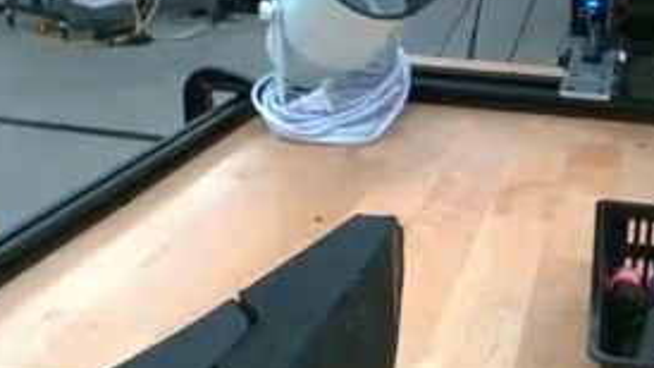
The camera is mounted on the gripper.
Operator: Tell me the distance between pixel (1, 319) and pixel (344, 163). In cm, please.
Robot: 27 cm
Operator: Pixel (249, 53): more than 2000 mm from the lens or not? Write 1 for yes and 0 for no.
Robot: 1
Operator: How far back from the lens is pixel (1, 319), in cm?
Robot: 47 cm
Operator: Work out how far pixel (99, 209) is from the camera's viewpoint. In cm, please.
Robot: 58 cm
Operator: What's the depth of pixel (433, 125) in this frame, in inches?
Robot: 28 in
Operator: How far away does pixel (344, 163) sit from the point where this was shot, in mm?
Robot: 645 mm
